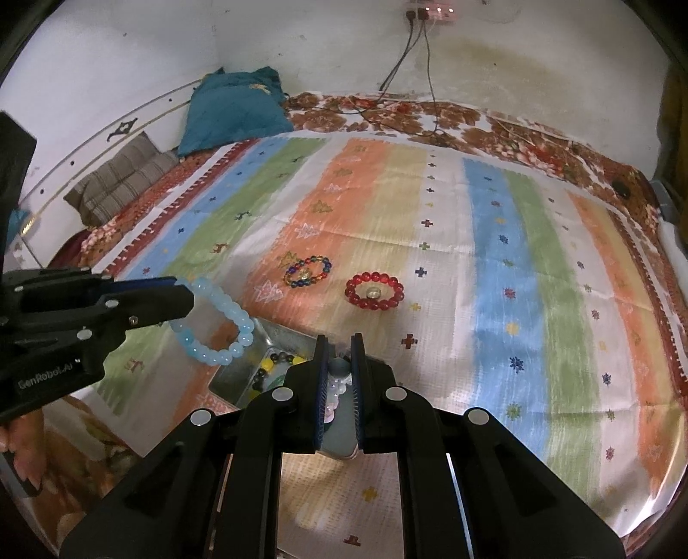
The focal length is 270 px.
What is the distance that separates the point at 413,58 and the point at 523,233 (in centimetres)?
78.1

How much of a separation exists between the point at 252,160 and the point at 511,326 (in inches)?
27.48

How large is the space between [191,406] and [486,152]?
2.922 ft

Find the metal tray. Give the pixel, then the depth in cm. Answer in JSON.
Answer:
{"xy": [275, 344], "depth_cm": 28.0}

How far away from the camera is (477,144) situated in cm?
65.5

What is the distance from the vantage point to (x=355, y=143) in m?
0.650

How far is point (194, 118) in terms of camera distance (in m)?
0.687

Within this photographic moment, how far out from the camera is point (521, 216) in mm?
438

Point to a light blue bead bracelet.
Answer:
[215,327]

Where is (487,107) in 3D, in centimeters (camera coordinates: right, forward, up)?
(53.8, 72.1, 65.0)

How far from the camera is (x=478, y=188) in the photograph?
502mm

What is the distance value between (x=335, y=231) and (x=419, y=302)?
0.181 metres

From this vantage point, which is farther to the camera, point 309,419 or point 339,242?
point 339,242

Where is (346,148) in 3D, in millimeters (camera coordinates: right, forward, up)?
(8, 627, 343)

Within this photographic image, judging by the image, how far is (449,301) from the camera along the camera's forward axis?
324 millimetres

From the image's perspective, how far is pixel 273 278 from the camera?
1.184ft

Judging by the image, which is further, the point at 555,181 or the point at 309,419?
the point at 555,181

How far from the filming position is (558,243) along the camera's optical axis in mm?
389

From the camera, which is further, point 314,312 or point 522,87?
point 522,87

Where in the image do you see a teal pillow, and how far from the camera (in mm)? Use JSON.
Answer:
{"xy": [234, 108], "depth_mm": 683}
